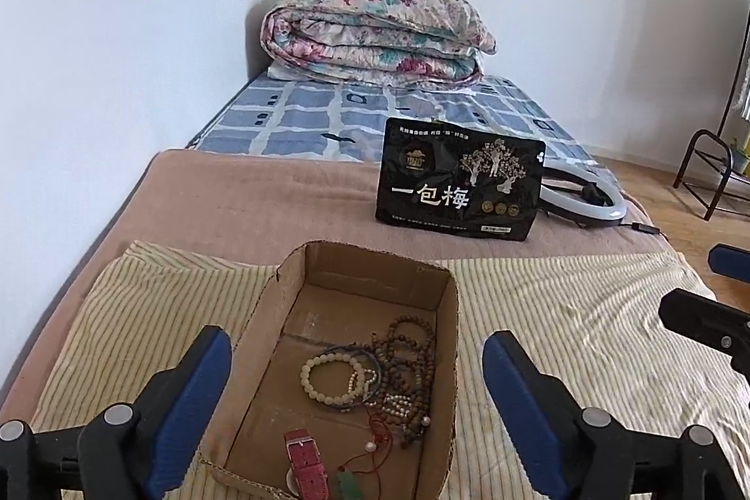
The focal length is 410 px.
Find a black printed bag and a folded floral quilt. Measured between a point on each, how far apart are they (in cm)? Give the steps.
Black printed bag: at (460, 189), depth ≈ 55.3 cm
Folded floral quilt: at (378, 35), depth ≈ 114.7 cm
Gap in the image plane ≈ 54.4 cm
Depth gap = 114.7 - 55.3 = 59.4 cm
Distance = √(gap in the image plane² + depth gap²) = √(54.4² + 59.4²) = 80.5 cm
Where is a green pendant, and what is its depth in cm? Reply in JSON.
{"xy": [350, 487], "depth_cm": 26.6}
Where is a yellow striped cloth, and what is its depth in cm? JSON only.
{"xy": [568, 313], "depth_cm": 44.8}
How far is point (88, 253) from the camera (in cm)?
47.7
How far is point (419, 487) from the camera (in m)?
0.269
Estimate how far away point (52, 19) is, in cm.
31.9
